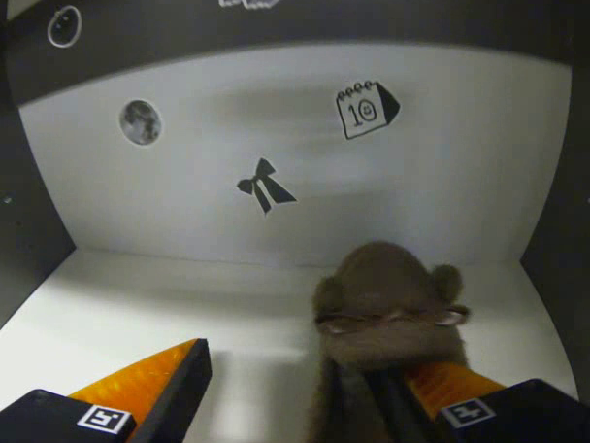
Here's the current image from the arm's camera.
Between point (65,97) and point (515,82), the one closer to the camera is point (515,82).
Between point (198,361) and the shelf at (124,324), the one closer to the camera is point (198,361).
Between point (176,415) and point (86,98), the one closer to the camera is point (176,415).
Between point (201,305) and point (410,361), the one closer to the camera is point (410,361).
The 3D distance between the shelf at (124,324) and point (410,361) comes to 22.1 cm.
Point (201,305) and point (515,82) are 31.2 cm apart.
